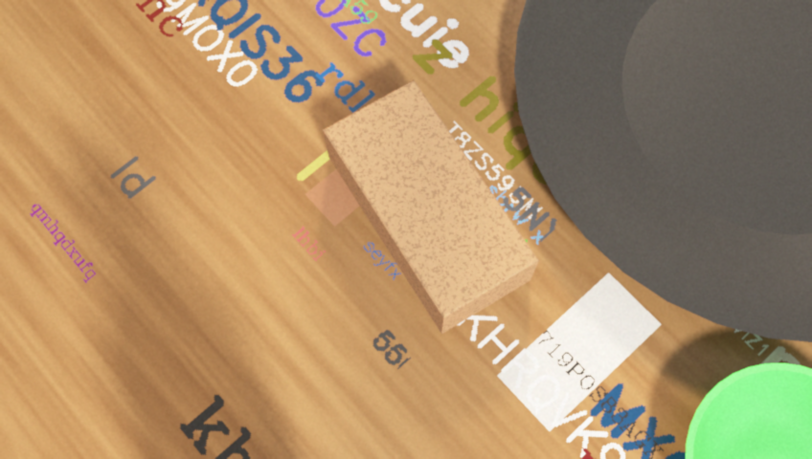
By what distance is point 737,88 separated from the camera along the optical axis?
0.448m

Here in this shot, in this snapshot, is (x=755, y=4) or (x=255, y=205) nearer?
(x=255, y=205)

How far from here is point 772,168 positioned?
434 millimetres

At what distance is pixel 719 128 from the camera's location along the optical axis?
1.446 ft

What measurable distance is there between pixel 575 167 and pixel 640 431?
0.399 ft

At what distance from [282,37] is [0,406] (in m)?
0.220

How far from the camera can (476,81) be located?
0.455 metres

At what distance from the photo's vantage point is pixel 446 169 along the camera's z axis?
0.404 m

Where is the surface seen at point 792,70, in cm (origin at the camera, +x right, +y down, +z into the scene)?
(19.1, -7.9, 45.1)

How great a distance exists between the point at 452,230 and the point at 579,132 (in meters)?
0.086

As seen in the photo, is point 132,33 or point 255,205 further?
point 132,33

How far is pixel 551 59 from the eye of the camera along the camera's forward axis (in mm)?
441

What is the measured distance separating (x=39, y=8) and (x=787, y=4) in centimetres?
38.3

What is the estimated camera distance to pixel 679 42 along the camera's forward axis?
1.498ft

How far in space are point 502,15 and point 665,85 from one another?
9.0 cm

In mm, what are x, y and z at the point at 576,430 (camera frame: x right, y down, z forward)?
(75, 88, 398)

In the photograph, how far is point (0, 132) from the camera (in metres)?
0.448

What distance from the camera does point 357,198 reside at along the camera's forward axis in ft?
1.398

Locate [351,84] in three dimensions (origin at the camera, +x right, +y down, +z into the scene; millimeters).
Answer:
(-27, -72, 455)

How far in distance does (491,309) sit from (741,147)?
14.5 cm
